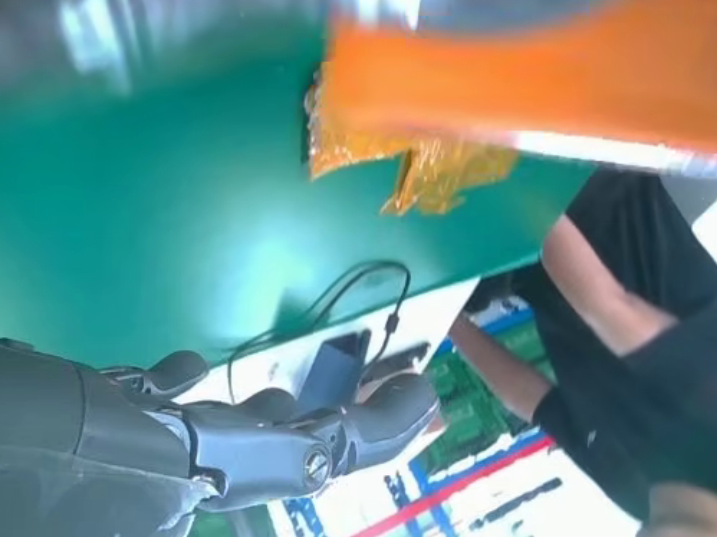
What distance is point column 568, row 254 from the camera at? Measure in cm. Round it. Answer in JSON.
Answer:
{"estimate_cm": 98}
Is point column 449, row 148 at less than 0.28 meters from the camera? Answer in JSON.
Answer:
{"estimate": false}
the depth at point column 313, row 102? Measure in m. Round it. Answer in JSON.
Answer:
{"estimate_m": 0.46}
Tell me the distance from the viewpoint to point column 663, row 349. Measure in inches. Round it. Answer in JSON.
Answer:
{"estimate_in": 37}
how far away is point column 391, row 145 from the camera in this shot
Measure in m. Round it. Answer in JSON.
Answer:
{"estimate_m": 0.55}
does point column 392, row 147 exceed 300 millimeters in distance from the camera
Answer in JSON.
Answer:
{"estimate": true}
